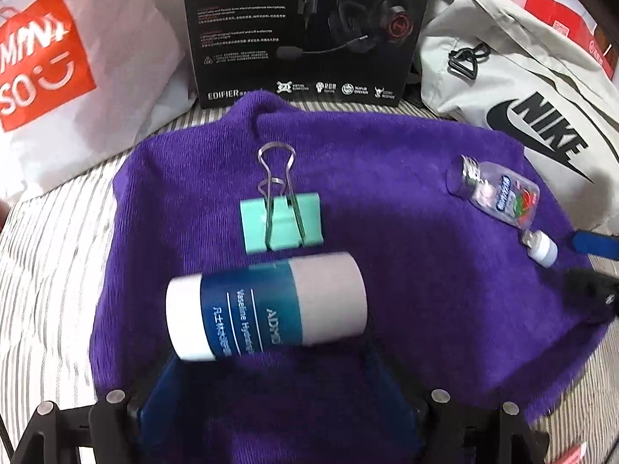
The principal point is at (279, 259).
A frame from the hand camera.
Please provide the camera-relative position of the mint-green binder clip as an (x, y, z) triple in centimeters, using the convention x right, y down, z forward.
(0.2, -2.3, 13.6)

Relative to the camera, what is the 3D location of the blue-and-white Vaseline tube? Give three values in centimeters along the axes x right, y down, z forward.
(-0.4, 1.2, 9.1)

